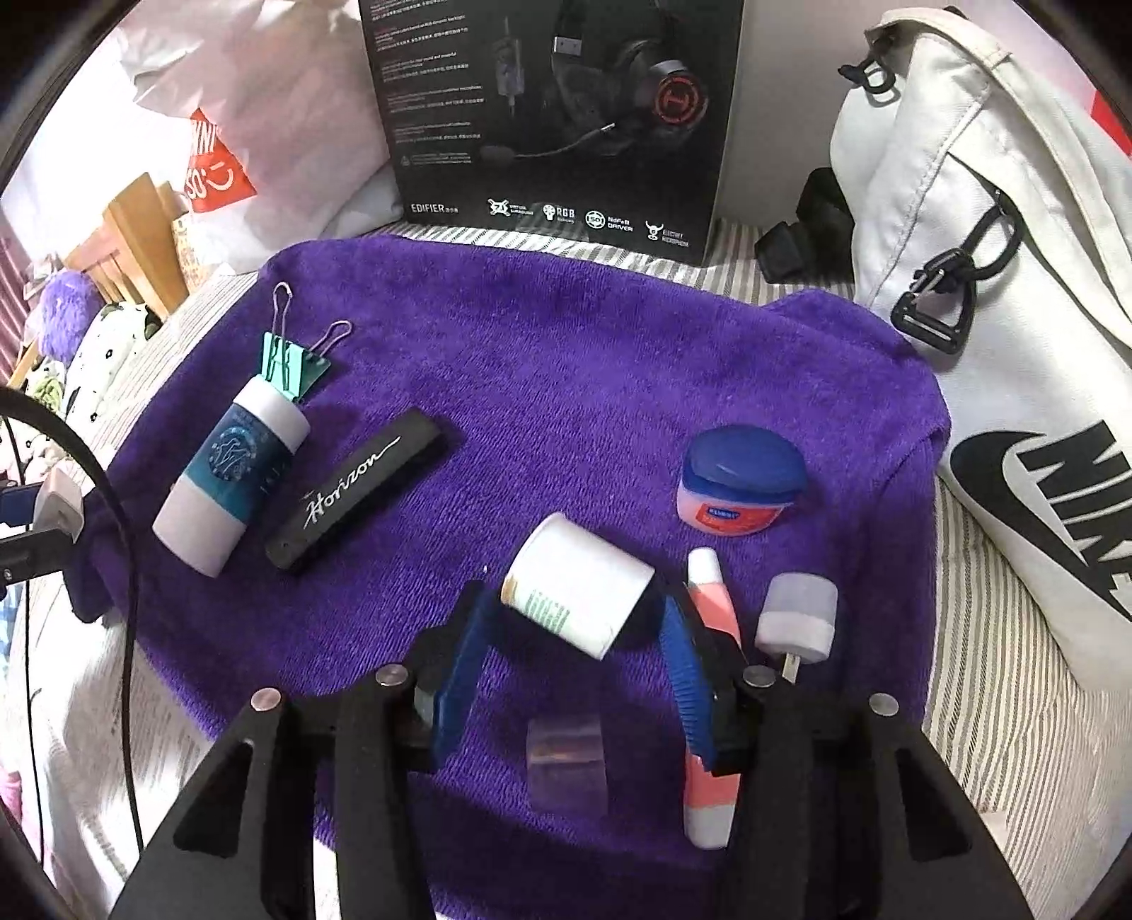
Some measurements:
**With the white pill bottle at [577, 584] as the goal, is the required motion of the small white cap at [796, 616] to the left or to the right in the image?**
left

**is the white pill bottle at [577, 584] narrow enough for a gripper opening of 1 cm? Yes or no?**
no

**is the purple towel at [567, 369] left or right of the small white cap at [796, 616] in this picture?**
left

